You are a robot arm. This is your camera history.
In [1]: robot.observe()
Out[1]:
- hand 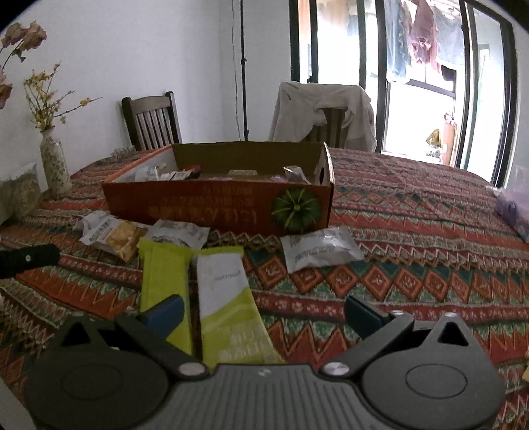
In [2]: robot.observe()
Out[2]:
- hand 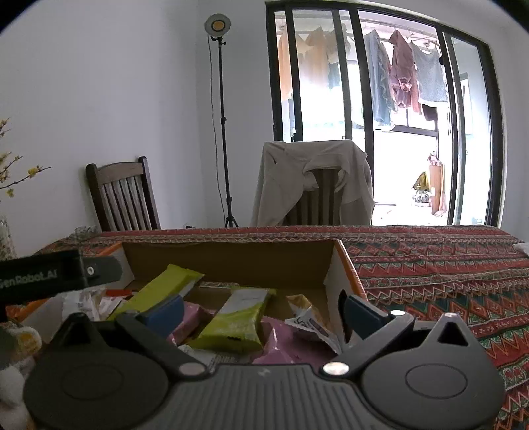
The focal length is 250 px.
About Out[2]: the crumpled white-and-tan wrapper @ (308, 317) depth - 0.193 metres
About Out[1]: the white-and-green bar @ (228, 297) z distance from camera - 0.191 metres
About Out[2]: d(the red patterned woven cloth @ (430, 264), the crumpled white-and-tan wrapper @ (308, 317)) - 0.305 metres
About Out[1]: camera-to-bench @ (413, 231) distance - 0.303 metres
